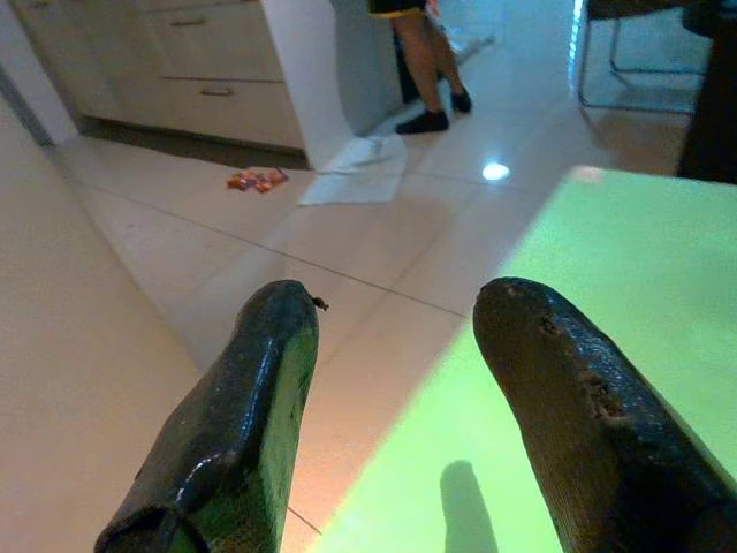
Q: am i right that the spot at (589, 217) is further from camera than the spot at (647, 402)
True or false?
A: true
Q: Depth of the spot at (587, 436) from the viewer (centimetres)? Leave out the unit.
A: 6.2
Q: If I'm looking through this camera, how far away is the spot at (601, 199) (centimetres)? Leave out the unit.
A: 34.8
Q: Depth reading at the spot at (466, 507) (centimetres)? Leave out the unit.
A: 18.8
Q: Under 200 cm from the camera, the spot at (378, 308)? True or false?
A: true
